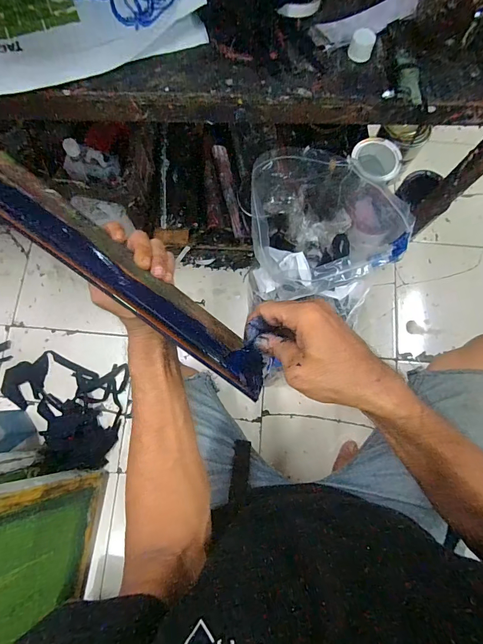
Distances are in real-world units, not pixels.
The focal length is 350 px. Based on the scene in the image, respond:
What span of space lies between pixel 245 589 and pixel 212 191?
2.310 feet

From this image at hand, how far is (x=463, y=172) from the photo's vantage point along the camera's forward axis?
1.777 ft

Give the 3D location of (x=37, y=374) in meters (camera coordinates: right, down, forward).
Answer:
(-0.456, 0.118, 0.776)

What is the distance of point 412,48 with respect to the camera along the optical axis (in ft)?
1.307

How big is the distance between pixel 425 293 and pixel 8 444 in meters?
0.991

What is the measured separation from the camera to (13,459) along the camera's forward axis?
62.0 cm

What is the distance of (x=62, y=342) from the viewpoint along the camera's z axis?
79.8 centimetres

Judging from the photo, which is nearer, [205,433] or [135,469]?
[135,469]

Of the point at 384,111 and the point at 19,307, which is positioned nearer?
the point at 384,111

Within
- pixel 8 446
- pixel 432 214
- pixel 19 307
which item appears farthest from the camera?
pixel 19 307

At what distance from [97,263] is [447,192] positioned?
0.571 metres

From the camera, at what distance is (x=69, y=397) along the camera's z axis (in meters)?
0.762

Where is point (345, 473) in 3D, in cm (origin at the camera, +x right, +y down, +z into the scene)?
(15.4, 22.4, 51.4)

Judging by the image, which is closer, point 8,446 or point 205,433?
point 205,433

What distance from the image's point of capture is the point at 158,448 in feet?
1.122

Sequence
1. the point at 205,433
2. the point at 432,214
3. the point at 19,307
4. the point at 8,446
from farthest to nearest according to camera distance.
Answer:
1. the point at 19,307
2. the point at 8,446
3. the point at 432,214
4. the point at 205,433

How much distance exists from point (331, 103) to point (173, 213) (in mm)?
476

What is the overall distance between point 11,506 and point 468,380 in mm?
707

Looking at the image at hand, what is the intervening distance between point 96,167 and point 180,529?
0.639 m

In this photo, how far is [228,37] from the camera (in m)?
0.401

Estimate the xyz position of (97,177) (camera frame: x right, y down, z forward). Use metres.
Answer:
(-0.278, -0.280, 0.675)

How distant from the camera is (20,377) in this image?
30.43 inches

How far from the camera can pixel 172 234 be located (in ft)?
2.628
